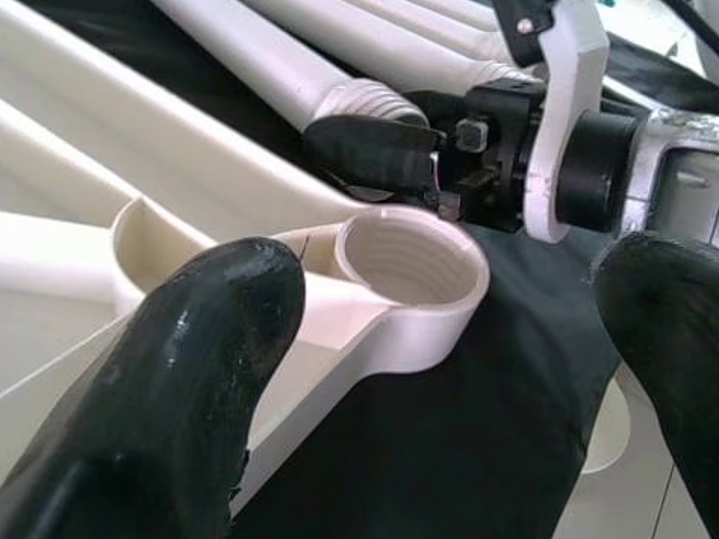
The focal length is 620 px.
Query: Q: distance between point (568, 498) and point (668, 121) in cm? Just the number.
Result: 13.5
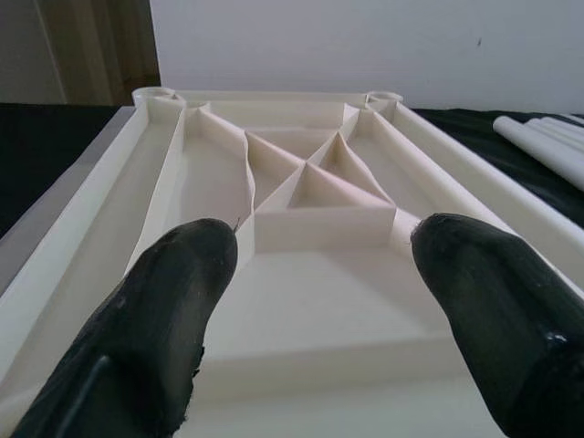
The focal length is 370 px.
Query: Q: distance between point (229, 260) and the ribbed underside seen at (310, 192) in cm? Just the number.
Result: 20.3
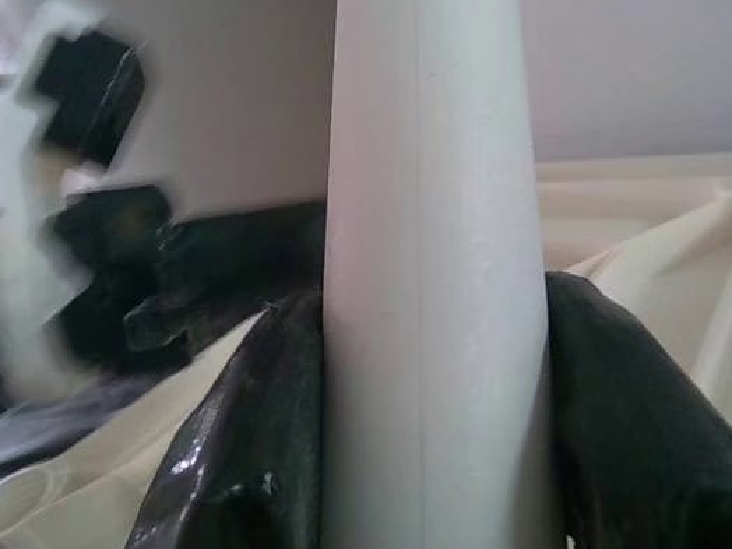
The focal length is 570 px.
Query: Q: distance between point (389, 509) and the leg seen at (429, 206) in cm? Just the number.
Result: 3.8
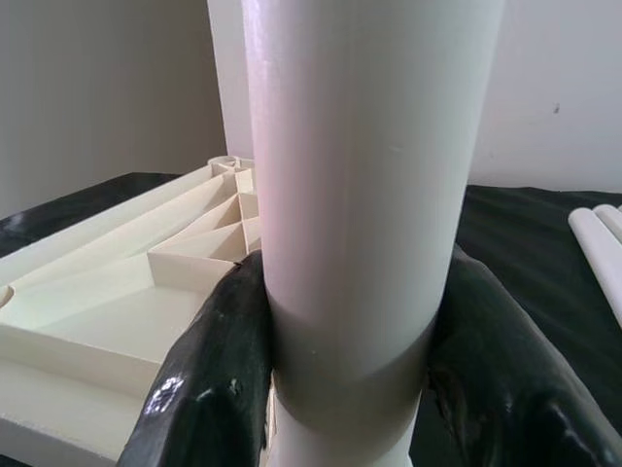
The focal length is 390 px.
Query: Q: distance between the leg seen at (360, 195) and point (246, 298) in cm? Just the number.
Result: 2.7
